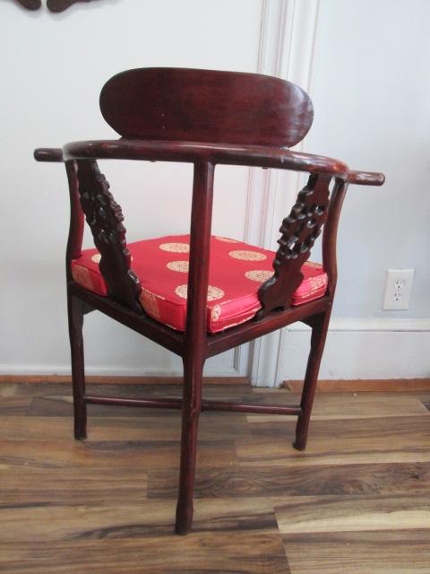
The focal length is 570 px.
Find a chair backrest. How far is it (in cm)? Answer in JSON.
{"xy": [206, 106], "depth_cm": 89.7}
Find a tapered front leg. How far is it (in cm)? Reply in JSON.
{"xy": [194, 339], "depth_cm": 104.6}
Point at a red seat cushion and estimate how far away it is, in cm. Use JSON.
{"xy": [222, 280], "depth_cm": 118.4}
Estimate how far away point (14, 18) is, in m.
1.489
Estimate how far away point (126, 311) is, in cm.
118.3
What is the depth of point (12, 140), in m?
1.579
